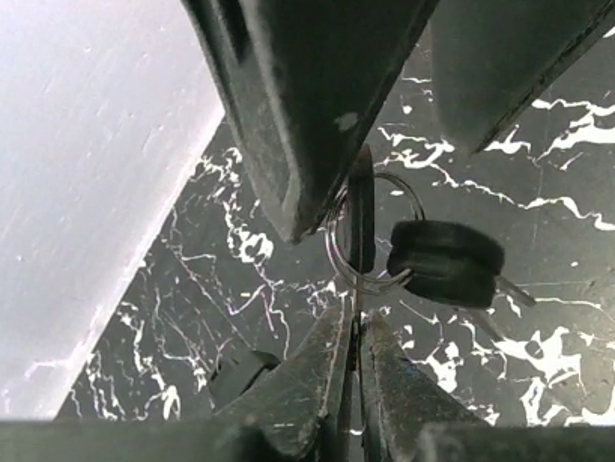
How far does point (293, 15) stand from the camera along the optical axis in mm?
54

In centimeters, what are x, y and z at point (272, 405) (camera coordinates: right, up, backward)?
(-0.5, -2.5, -8.5)

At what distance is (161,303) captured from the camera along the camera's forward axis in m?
0.513

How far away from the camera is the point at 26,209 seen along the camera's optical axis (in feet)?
1.792

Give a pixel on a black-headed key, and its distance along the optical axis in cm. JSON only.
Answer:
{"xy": [445, 262], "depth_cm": 11.7}

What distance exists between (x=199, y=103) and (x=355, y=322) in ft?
1.601

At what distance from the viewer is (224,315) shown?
0.426m

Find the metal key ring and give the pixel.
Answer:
(334, 247)

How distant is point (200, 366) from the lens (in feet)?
1.389

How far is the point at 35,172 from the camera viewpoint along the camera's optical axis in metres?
0.541

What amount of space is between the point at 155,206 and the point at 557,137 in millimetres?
421

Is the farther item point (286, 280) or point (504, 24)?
point (286, 280)

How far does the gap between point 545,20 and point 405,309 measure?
20.6 cm

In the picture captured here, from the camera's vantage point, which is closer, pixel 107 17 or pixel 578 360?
pixel 578 360

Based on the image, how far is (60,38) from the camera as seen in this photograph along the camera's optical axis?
1.708ft

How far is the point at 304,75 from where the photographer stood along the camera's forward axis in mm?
64

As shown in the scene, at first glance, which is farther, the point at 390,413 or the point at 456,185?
the point at 456,185

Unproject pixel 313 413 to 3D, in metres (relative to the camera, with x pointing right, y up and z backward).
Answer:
(0.001, -0.025, -0.082)

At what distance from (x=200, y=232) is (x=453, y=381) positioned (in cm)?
30.7
